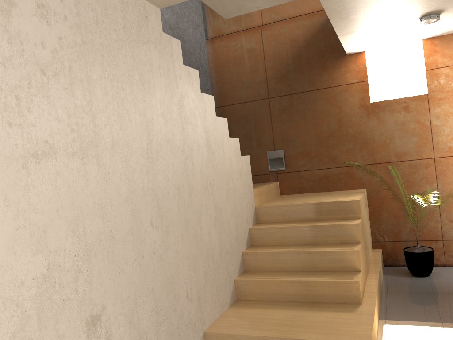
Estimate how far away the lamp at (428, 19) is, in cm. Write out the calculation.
Endpoints: (420, 21), (439, 16)
True size ≈ 18.7 cm
Size in the image = √((439 − 420)² + (21 − 16)²) = 20 px
Focal length ≈ 390 px
Distance = focal length × true size ÷ size in the image = 390 × 18.7 ÷ 20 = 364.6 cm
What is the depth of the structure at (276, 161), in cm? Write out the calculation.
Endpoints: (275, 150), (277, 170)
True size ≈ 26.4 cm
Size in the image = √((277 − 275)² + (170 − 150)²) = 20 px
Distance = focal length × true size ÷ size in the image = 390 × 26.4 ÷ 20 = 514.8 cm
